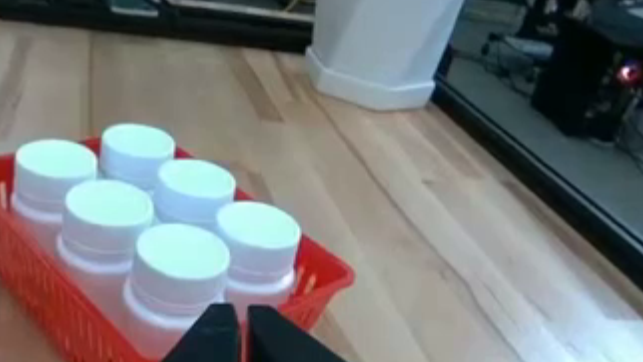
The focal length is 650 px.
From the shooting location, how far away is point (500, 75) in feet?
13.876

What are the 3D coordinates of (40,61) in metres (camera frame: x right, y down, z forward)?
(-0.253, -0.110, 0.562)

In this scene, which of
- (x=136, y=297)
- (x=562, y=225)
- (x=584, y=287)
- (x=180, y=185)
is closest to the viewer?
(x=136, y=297)

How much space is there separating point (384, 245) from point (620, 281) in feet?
0.527

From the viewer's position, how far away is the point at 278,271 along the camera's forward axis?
0.846 feet

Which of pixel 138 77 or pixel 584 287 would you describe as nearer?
pixel 584 287

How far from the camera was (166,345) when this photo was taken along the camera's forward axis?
22.6 cm

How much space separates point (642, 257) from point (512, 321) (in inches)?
5.13

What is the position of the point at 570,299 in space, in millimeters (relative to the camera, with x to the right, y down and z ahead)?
(148, 73, 427)

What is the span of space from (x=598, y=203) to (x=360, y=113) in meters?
0.213

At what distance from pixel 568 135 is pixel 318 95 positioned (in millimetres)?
3173

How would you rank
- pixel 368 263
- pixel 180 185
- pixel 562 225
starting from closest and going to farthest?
pixel 180 185, pixel 368 263, pixel 562 225

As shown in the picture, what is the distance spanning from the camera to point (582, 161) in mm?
3310

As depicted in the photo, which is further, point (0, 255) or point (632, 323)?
point (632, 323)

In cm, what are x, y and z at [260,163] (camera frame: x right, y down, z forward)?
(-4.7, -1.3, 48.8)

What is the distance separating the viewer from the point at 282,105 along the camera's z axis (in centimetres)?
60.7

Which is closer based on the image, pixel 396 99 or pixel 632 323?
pixel 632 323

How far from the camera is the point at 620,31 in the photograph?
3.506 metres

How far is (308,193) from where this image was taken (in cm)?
46.4

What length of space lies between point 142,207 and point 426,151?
37.0 cm

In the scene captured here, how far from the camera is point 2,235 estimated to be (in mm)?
262

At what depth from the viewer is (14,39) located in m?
0.593

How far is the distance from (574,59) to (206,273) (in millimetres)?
3645
